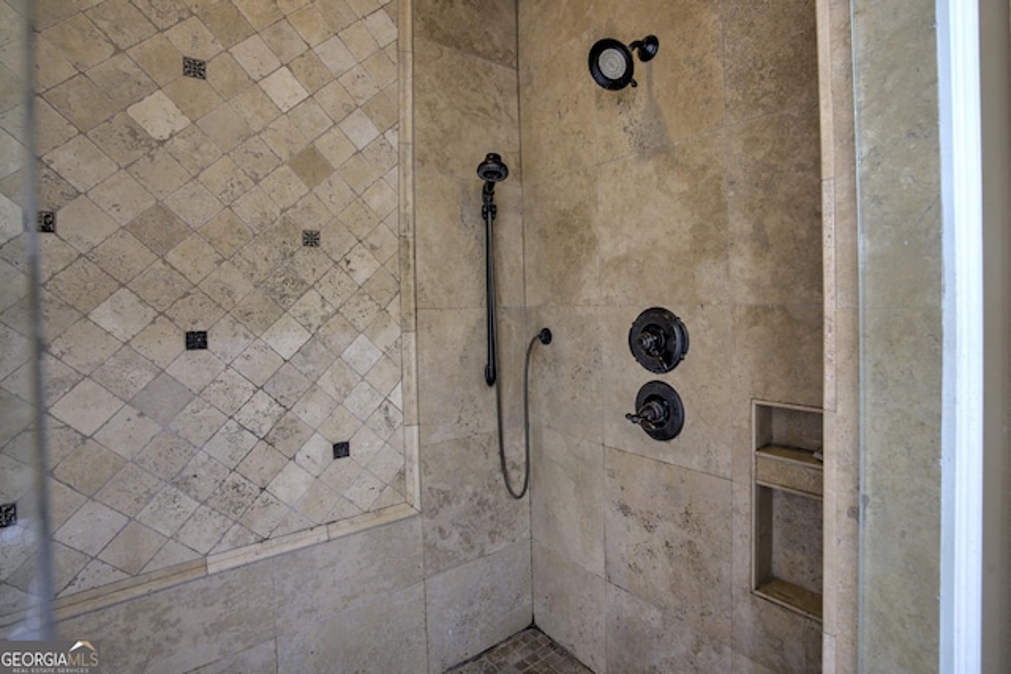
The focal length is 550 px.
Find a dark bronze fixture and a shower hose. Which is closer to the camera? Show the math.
Dark bronze fixture: pixel (620, 60), depth ~ 143.1 cm
Shower hose: pixel (526, 419), depth ~ 196.7 cm
Comparison: 143.1 < 196.7
Answer: dark bronze fixture
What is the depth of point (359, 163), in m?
1.630
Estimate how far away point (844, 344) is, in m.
0.820
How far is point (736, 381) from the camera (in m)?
1.320
